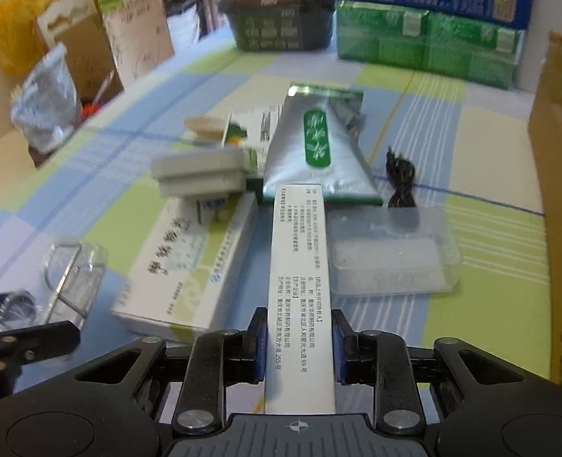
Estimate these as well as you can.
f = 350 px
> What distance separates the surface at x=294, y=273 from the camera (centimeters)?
approx. 13.7 cm
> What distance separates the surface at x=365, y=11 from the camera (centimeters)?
approx. 40.9 cm
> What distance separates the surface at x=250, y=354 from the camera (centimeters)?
approx. 9.4 cm
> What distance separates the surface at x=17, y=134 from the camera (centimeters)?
approx. 119.8 cm
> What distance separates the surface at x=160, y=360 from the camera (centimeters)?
approx. 8.5 cm
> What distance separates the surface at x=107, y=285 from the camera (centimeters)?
approx. 24.9 cm
